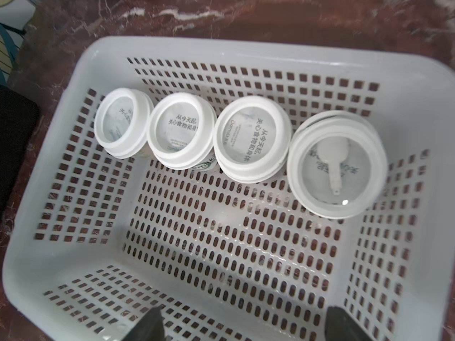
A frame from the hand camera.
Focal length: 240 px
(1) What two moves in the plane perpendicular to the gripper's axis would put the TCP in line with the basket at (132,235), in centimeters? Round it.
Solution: 15 cm left, 11 cm down.
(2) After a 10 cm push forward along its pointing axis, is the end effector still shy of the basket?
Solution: Yes.
